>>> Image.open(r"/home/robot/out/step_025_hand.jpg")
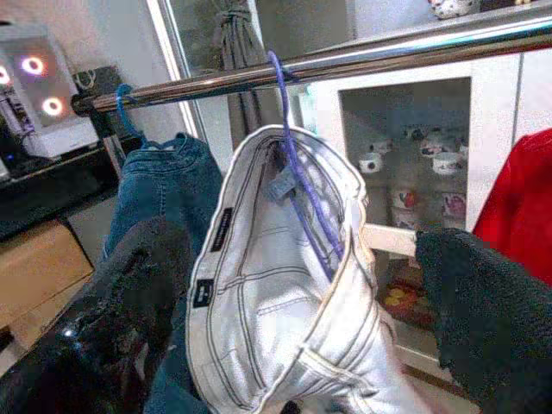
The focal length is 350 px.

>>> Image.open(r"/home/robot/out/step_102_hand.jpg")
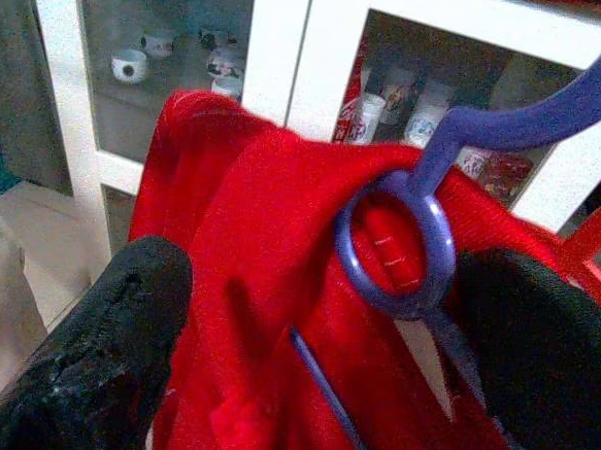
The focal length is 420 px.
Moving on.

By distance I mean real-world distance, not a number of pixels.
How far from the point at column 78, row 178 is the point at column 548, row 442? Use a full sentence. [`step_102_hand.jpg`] The Euclidean distance from the point at column 548, row 442 to the point at column 78, row 178 measures 80.1 centimetres.
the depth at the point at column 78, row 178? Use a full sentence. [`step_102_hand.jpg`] Relative to the camera, the point at column 78, row 178 sits at a depth of 73.2 centimetres.
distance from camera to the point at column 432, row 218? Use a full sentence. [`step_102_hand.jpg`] Along the camera's viewing axis, the point at column 432, row 218 is 9.7 centimetres out.
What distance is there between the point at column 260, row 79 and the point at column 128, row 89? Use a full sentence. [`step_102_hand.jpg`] The direct distance between the point at column 260, row 79 and the point at column 128, row 89 works out to 27.6 centimetres.
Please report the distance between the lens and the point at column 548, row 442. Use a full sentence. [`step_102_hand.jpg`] The point at column 548, row 442 appears at a camera distance of 7.0 centimetres.
